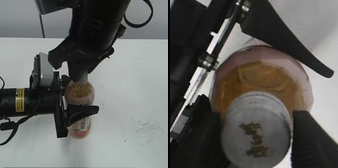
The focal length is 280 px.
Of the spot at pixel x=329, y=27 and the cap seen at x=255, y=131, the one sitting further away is the spot at pixel x=329, y=27.
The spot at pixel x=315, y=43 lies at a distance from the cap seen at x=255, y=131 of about 22.3 centimeters.
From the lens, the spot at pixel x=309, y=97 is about 16.1 centimeters away.
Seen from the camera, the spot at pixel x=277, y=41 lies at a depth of 16.2 centimeters.
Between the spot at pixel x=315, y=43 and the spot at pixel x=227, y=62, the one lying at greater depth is the spot at pixel x=315, y=43.
